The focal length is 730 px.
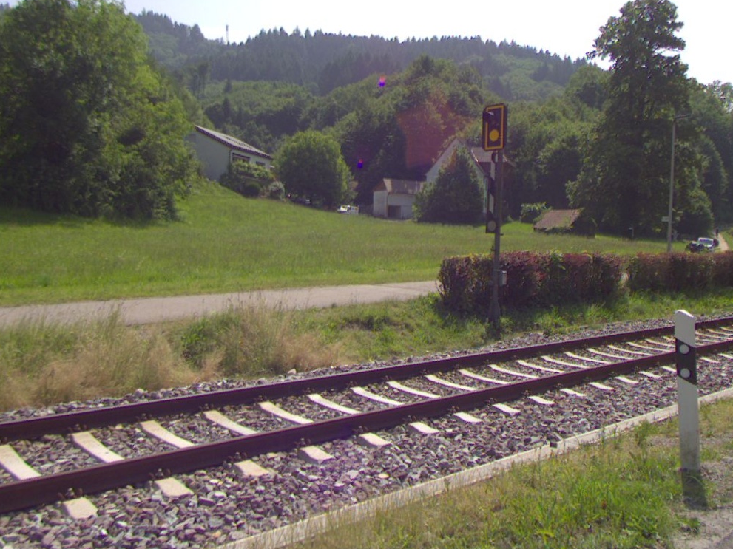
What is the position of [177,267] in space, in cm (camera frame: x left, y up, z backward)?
(600, 21, -2299)

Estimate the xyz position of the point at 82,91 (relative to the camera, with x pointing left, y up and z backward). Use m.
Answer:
(20.37, 12.58, -51.21)

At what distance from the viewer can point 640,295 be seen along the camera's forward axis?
1917 centimetres

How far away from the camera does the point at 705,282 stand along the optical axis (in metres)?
22.6

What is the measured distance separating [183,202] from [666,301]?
5438 cm

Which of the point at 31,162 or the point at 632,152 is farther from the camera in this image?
the point at 632,152

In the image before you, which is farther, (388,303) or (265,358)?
(388,303)

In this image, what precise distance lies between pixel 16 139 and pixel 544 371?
44101 mm

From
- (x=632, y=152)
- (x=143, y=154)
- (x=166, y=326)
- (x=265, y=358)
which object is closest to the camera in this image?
(x=265, y=358)

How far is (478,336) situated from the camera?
1390 cm

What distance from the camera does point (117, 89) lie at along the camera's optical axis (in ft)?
160

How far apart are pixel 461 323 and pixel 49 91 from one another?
129 ft

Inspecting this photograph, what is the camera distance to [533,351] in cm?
1109

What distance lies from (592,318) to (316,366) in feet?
25.0

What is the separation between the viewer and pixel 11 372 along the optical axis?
7.78 metres

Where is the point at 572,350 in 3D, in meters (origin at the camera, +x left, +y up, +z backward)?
(-3.15, -1.12, -11.51)

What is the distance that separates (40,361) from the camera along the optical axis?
879cm

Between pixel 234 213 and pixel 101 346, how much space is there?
204ft

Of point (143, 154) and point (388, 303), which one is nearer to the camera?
point (388, 303)

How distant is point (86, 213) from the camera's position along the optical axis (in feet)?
157

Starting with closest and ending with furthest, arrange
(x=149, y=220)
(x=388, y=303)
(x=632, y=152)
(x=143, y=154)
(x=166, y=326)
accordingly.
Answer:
1. (x=166, y=326)
2. (x=388, y=303)
3. (x=149, y=220)
4. (x=143, y=154)
5. (x=632, y=152)

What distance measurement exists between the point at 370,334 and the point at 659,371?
15.4 feet

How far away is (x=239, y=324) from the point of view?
1079cm
